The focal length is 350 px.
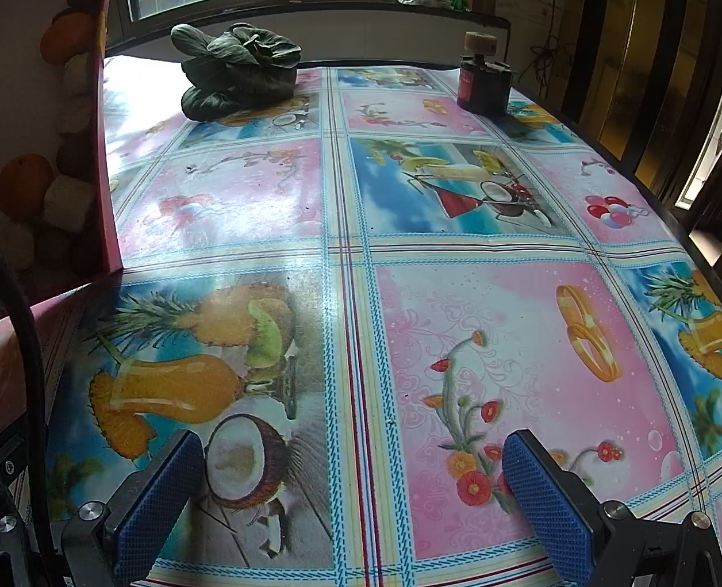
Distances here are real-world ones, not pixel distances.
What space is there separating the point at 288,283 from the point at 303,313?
1.8 cm

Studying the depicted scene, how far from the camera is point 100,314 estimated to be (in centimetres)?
14.3

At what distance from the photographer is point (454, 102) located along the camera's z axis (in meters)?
0.36

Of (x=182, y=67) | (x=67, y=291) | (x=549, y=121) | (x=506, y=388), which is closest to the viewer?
(x=506, y=388)

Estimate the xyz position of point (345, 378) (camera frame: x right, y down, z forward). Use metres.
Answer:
(-0.005, 0.031, 0.126)

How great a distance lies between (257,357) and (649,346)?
0.618ft

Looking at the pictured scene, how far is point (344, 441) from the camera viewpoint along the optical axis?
0.359 ft

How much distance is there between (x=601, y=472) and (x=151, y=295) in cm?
21.0

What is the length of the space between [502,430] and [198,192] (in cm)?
21.7

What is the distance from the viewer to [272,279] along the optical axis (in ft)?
0.52

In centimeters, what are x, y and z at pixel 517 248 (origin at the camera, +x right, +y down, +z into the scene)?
(8.4, -2.6, 17.8)

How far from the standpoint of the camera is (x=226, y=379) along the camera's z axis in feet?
0.41

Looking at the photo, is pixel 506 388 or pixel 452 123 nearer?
pixel 506 388

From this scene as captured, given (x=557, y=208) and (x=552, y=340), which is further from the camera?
(x=557, y=208)

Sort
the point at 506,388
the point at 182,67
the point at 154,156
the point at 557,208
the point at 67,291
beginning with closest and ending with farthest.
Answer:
1. the point at 506,388
2. the point at 67,291
3. the point at 557,208
4. the point at 154,156
5. the point at 182,67

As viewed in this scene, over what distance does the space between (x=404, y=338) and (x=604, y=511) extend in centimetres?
9.6

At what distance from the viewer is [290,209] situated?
19.4cm

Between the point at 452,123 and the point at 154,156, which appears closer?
the point at 154,156

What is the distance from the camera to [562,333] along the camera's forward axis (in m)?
0.14

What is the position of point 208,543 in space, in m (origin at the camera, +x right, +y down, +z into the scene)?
(-0.048, 0.077, 0.083)

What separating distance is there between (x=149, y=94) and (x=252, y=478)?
0.47 metres

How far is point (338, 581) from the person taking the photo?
0.256 feet

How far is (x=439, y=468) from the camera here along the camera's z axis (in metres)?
0.10
